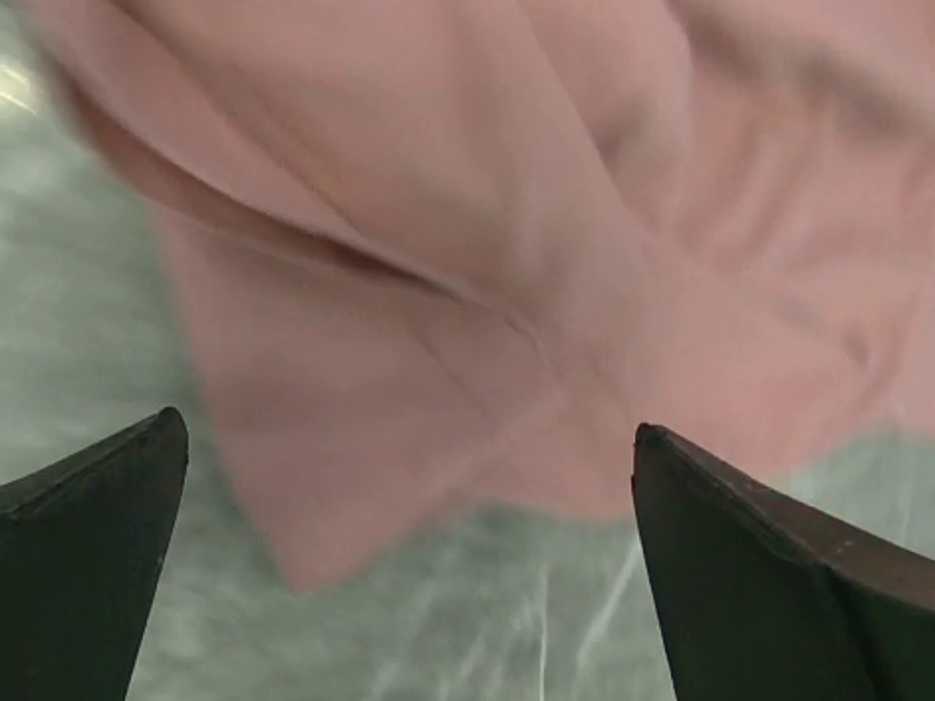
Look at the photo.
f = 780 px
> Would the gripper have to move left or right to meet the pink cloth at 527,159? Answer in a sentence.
The lateral correction needed for the pink cloth at 527,159 is to the right.
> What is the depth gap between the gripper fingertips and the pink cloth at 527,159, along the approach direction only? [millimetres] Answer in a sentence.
For the fingertips to be even with the pink cloth at 527,159, the arm must advance 131 mm.
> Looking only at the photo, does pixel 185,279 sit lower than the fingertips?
No.
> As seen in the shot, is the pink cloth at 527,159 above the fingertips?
Yes.
